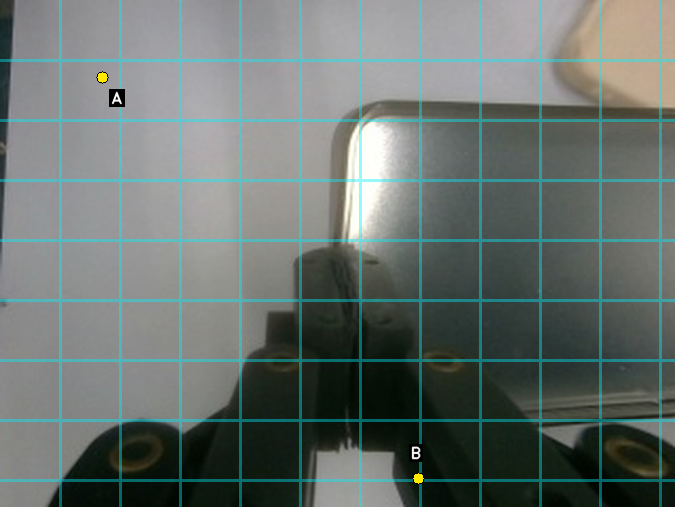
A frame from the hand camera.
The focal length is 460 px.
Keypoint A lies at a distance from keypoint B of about 199 mm.
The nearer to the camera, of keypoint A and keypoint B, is keypoint B.
